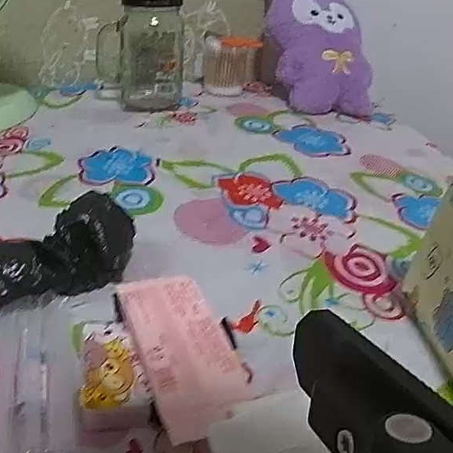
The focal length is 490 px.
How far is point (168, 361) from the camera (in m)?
0.20
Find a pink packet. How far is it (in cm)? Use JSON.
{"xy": [198, 377], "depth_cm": 19.7}
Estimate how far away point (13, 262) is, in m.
0.26
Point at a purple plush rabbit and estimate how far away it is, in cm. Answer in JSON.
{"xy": [326, 73], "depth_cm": 55.1}
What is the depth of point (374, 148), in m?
0.50
